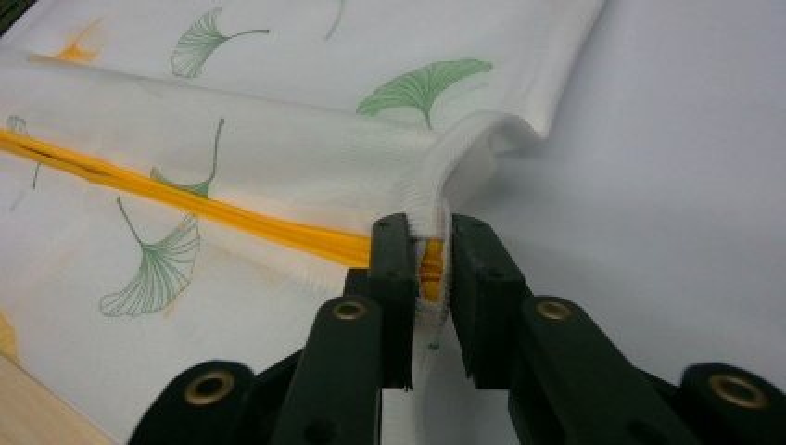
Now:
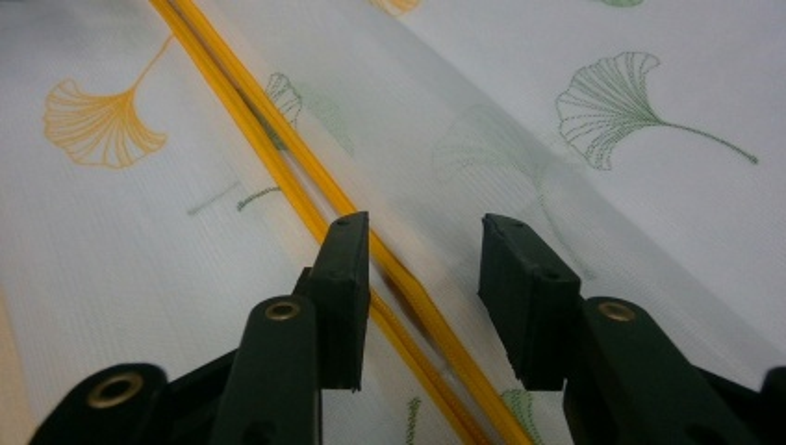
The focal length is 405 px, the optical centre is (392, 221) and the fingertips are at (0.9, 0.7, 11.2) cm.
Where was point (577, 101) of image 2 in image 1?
[181, 53]
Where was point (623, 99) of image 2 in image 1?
[205, 38]
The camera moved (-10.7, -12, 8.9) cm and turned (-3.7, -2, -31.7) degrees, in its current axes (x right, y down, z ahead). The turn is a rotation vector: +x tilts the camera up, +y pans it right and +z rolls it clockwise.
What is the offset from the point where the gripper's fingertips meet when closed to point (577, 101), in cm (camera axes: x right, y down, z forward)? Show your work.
In image 1: (181, 53)
Lens distortion: small
With the camera's turn undone = (181, 53) rotated by (3.7, 2, 31.7) degrees = (319, -60)
Parallax in x = 319 − 577 = -258 px
Pixels from centre = 319 − 392 = -73 px
Depth = (focal length × move right − pixels from centre × move ahead) ÷ parallax = (405 × (-10.7) − (-73) × 8.9) ÷ (-258) = (-4333.5 − (-649.7)) ÷ (-258) = -3683.8 ÷ (-258) = 14.3 cm
Right of the camera = (x − centre x) × depth ÷ focal length = (577 − 392) × 14.3 ÷ 405 = 6.5 cm
Down from the camera = (y − centre y) × depth ÷ focal length = (101 − 221) × 14.3 ÷ 405 = -4.2 cm
Offset = (right, down, depth) − fingertips = (6.5, -4.2, 14.3) − (0.9, 0.7, 11.2) = (5.6, -4.9, 3.1) cm
Would closing now pinch that exact spot? no
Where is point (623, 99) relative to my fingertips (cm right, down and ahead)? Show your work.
In image 1: (205, 38)
Lens distortion: small
With the camera's turn undone = (205, 38) rotated by (3.7, 2, 31.7) degrees = (348, -61)
Parallax in x = 348 − 623 = -275 px
Pixels from centre = 348 − 392 = -44 px
Depth = (focal length × move right − pixels from centre × move ahead) ÷ parallax = (405 × (-10.7) − (-44) × 8.9) ÷ (-275) = (-4333.5 − (-391.6)) ÷ (-275) = -3941.9 ÷ (-275) = 14.3 cm
Right of the camera ≈ 8.3 cm
Down from the camera ≈ -4.4 cm
Offset = (right, down, depth) − fingertips = (8.3, -4.4, 14.3) − (0.9, 0.7, 11.2) = (7.4, -5.1, 3.1) cm
Would closing now pinch that exact spot? no
